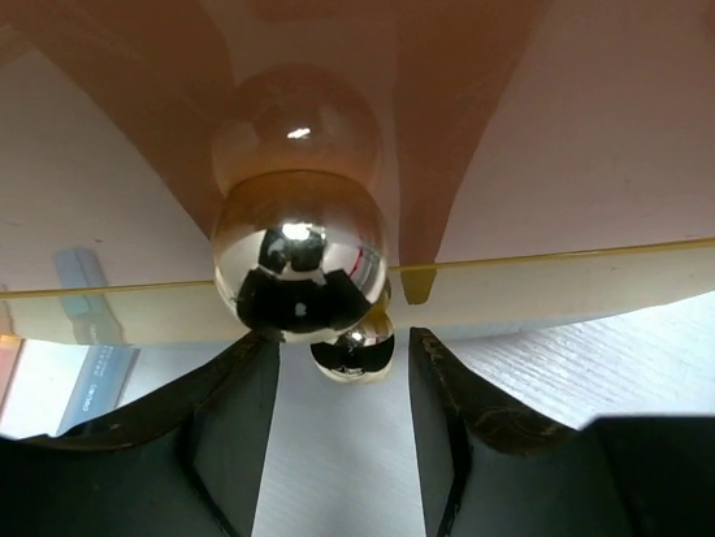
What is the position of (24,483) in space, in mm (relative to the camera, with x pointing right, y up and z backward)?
(-30, -19, -45)

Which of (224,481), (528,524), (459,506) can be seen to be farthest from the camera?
(224,481)

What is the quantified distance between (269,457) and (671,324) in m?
0.218

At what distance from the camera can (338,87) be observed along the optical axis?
6.5cm

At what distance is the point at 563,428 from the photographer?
0.078m

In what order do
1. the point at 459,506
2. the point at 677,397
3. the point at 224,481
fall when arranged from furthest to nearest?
1. the point at 677,397
2. the point at 224,481
3. the point at 459,506

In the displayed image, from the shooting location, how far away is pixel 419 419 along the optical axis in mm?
124

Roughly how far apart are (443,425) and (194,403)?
4.3 centimetres

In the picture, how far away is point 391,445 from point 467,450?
7.83 inches

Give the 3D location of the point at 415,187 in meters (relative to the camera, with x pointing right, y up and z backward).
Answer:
(0.010, 0.013, -0.086)

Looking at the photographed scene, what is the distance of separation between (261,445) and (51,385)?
0.679 ft

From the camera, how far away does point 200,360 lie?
276 millimetres

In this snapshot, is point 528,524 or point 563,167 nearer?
point 528,524

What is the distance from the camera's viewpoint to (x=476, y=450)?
0.064 meters

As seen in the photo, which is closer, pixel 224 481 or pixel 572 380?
pixel 224 481

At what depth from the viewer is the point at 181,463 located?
0.245ft

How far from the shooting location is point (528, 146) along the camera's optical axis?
7.6 centimetres

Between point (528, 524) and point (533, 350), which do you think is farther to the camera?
point (533, 350)

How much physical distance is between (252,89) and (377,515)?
236 millimetres

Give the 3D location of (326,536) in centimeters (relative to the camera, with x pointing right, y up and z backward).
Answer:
(-1.5, -13.3, -24.9)

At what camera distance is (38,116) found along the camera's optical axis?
0.231 ft

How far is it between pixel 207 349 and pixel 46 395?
0.093 metres

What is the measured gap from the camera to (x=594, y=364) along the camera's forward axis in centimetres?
25.7
